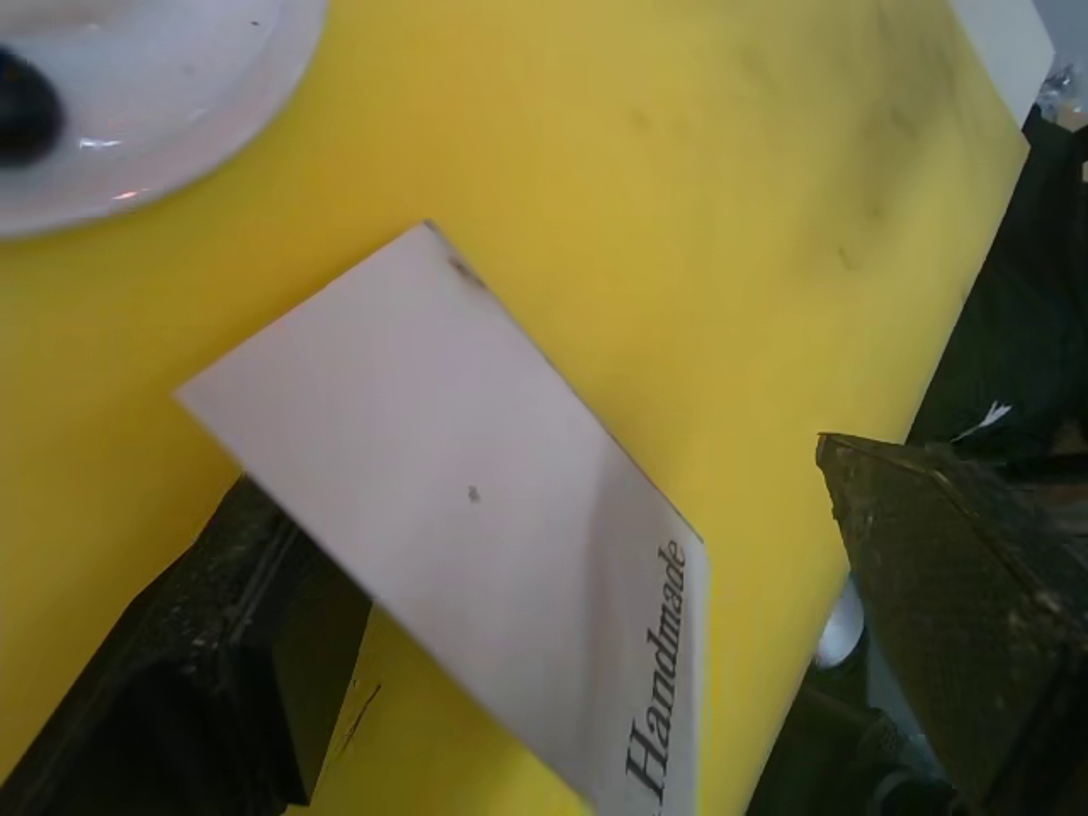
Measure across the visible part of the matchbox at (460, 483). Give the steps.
Actual size ≈ 8.4 cm
Endpoints: (300, 307), (699, 746)
Size in pixels = √((699 - 300)² + (746 - 307)²) = 593 px
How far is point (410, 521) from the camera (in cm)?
7.2
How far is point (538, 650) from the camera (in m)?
0.08
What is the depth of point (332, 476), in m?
0.07
